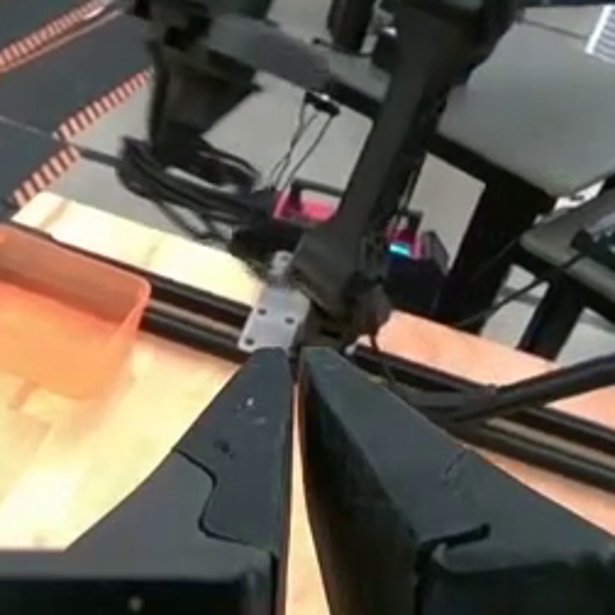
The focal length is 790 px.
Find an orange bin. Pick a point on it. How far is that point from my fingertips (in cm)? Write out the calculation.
Where the fingertips would meet: pixel (292, 384), depth: about 11.0 cm
Orange bin: pixel (52, 311), depth: about 79.4 cm
Ahead = object depth - fingertip depth = 79.4 - 11.0 = 68.4 cm
Right of the fingertips: about -17.7 cm
Down from the fingertips: about 4.6 cm
Straight-line distance = sqrt(ahead^2 + right^2 + down^2) = sqrt(68.4^2 + (-17.7)^2 + 4.6^2) = 70.8 cm
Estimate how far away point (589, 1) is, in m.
1.273
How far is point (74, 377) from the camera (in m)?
0.708
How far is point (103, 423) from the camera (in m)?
0.701
